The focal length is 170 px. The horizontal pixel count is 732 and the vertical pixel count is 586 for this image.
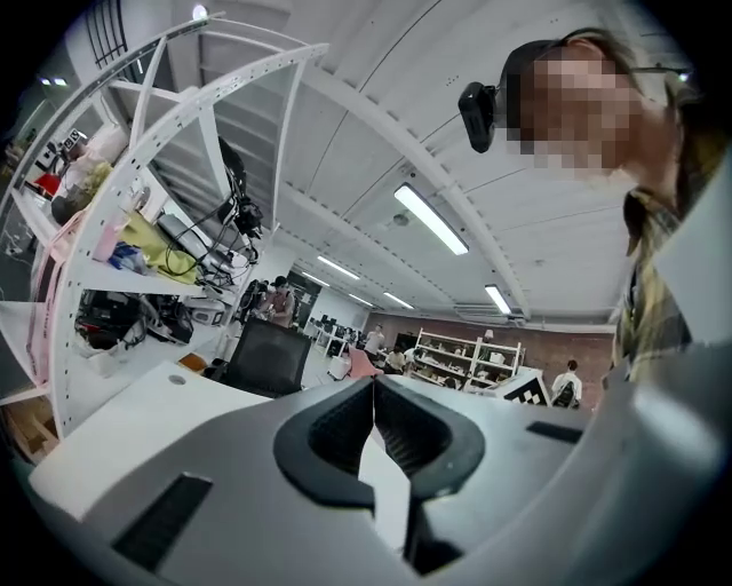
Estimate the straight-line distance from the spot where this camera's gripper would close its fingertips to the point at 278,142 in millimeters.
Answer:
1133

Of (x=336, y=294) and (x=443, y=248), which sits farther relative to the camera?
(x=336, y=294)

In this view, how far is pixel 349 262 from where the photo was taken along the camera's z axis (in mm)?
4640

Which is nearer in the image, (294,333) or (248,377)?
(248,377)

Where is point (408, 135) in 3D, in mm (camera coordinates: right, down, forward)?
(379, -1458, 1259)

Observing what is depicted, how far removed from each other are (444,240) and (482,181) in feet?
2.706

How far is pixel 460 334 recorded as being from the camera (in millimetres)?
4410

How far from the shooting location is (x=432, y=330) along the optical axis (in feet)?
16.326

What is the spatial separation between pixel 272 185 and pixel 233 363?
126.9cm

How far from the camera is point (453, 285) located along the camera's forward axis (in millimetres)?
3812

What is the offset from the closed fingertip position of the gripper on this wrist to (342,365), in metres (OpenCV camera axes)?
(-0.569, 1.569, 3.420)

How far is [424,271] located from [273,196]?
333.8 cm

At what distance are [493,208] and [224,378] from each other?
9.625 feet

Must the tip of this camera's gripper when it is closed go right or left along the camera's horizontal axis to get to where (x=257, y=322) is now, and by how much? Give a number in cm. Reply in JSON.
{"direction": "left", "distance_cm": 79.2}

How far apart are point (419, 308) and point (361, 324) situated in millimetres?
1893

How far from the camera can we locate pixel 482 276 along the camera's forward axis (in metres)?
3.001

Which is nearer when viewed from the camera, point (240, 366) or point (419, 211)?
point (240, 366)

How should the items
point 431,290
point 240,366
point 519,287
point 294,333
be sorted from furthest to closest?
point 431,290 → point 519,287 → point 294,333 → point 240,366

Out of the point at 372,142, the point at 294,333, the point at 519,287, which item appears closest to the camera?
the point at 294,333

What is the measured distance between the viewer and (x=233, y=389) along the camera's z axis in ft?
1.659

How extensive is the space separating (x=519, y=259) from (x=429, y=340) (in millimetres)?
3425

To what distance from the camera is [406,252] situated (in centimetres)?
336.9

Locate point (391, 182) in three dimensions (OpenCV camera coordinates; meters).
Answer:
(0.295, -1.379, 1.954)

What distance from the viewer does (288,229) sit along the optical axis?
4.241 metres

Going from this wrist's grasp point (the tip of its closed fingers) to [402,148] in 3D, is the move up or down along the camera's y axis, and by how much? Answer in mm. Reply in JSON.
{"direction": "up", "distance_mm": 1360}

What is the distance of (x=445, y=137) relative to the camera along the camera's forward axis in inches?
46.90

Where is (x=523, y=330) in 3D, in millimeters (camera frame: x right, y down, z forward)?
(3816, 966, 3333)
